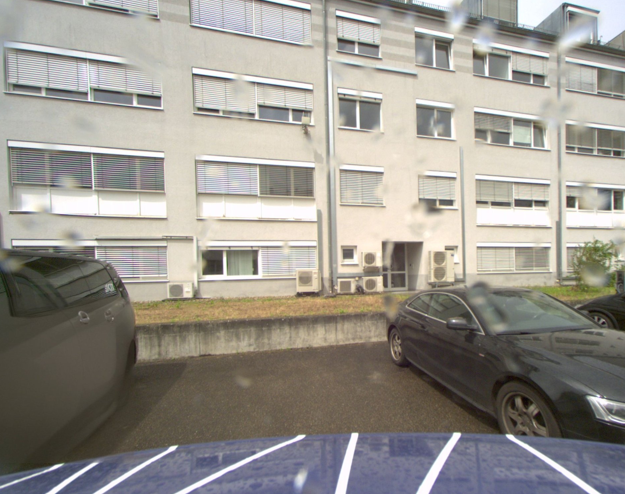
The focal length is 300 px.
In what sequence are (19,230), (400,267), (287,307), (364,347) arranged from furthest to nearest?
(400,267), (19,230), (287,307), (364,347)

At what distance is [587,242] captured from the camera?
13535 mm

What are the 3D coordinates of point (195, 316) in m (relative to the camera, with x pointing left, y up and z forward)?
(2.85, -1.78, 7.93)

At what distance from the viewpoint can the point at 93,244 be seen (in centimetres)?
1121

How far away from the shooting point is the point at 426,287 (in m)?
12.4

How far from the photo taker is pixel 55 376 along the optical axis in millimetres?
3207

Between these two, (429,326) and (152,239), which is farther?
(152,239)

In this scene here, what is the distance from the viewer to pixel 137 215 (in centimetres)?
1154

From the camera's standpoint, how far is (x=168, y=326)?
685cm

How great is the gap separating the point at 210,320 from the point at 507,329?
19.7ft

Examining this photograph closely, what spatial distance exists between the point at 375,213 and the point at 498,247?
609 centimetres

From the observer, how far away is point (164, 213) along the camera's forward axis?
11.5 metres

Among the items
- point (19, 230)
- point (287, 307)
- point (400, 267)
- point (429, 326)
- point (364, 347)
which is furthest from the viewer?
point (400, 267)

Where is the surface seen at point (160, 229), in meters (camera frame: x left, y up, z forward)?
(5.11, 0.53, 11.43)

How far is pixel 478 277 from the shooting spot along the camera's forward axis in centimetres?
1263

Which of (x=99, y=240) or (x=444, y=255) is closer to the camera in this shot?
(x=99, y=240)

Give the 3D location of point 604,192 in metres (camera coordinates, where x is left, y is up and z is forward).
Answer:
(-17.09, 3.29, 15.84)

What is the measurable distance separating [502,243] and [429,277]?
421 cm

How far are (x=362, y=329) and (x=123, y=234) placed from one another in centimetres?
907

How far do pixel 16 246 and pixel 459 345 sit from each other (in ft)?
43.7

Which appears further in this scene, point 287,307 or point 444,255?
point 444,255

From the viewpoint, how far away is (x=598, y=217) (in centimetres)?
1387

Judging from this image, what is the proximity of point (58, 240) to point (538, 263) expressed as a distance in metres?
22.1
